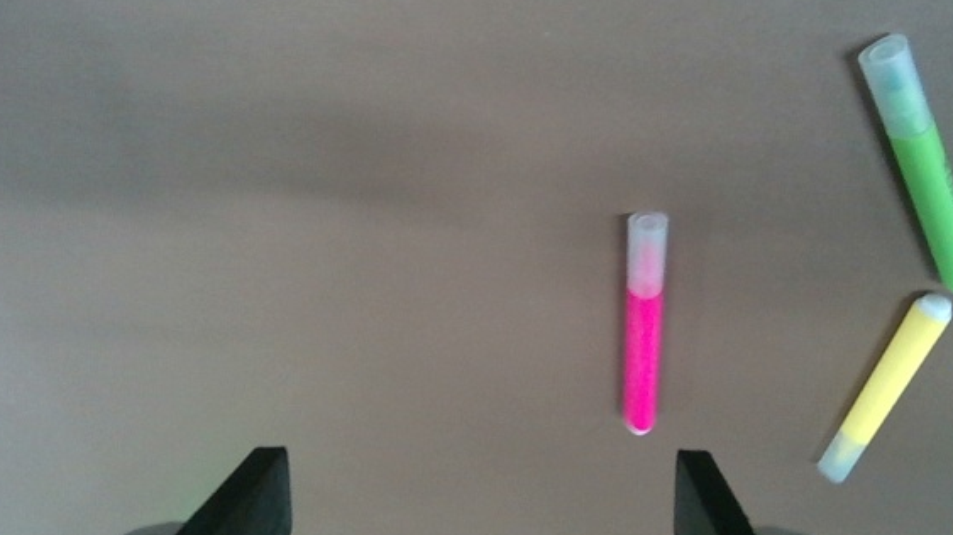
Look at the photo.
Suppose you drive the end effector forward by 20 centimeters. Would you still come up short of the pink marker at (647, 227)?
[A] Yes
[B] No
[B] No
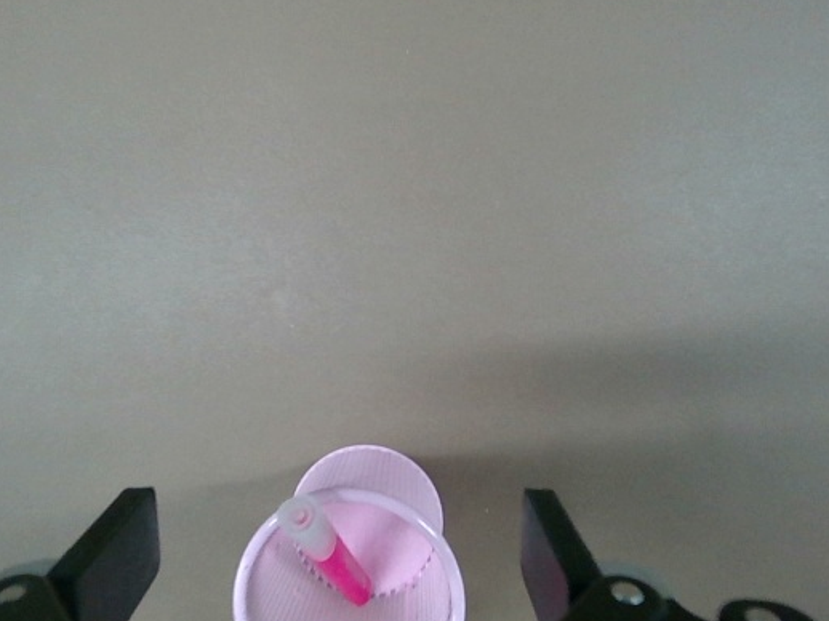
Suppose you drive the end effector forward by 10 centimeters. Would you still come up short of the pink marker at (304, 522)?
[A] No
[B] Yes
[A] No
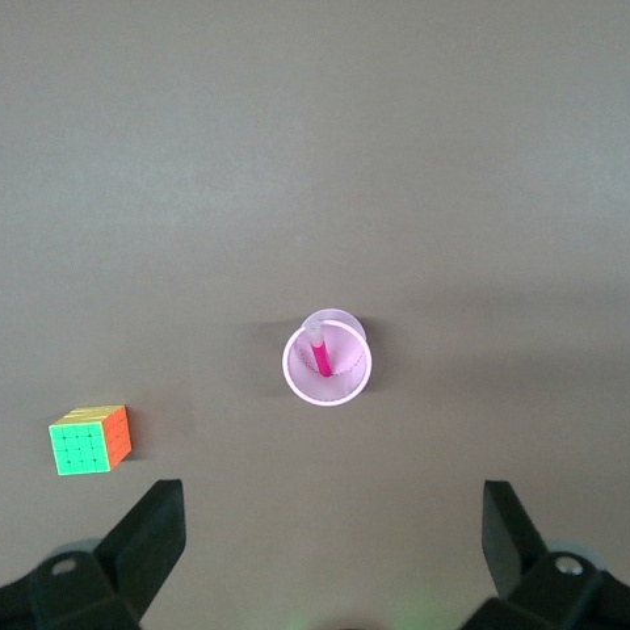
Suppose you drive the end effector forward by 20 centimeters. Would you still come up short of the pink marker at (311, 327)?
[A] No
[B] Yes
[B] Yes
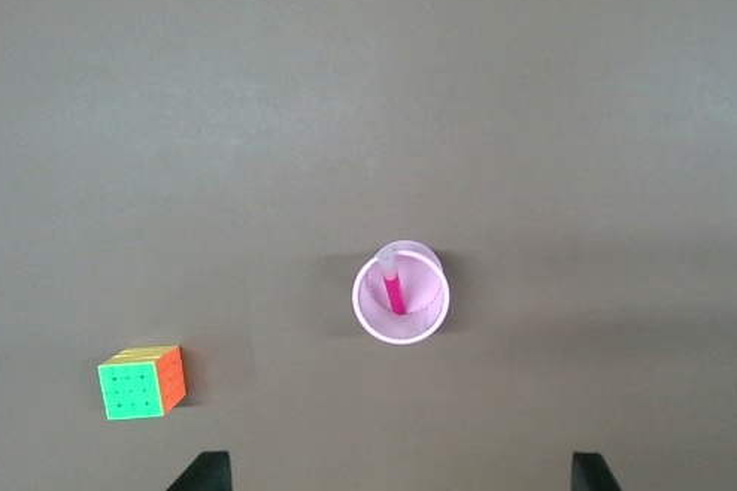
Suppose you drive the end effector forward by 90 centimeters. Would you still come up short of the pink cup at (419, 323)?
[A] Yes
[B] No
[B] No
